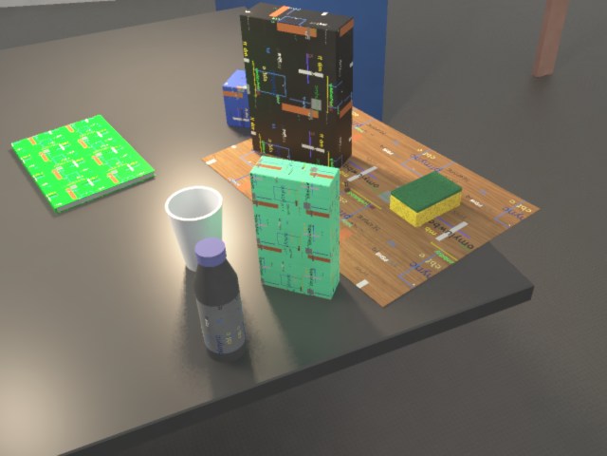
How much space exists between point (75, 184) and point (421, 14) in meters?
2.806

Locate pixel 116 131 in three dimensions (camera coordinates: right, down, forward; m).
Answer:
(-0.323, -0.166, 1.085)

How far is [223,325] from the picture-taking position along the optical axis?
25.93 inches

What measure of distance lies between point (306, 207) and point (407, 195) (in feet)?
0.762

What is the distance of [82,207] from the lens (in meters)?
0.932

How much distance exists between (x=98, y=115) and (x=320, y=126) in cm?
44.1

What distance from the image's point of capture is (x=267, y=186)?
2.258 feet

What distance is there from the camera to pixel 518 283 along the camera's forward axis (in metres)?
0.776

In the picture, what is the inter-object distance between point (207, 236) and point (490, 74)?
2.318 m

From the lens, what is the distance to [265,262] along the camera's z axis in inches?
30.06

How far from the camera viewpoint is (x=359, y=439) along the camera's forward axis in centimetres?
139.0

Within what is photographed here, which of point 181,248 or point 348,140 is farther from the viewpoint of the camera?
point 348,140

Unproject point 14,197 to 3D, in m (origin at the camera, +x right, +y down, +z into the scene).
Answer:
(-0.440, -0.047, 0.960)

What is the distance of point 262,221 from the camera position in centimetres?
72.4

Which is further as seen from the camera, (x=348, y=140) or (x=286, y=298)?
(x=348, y=140)

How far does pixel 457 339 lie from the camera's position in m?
1.602

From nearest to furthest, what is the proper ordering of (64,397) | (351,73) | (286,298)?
(64,397), (286,298), (351,73)
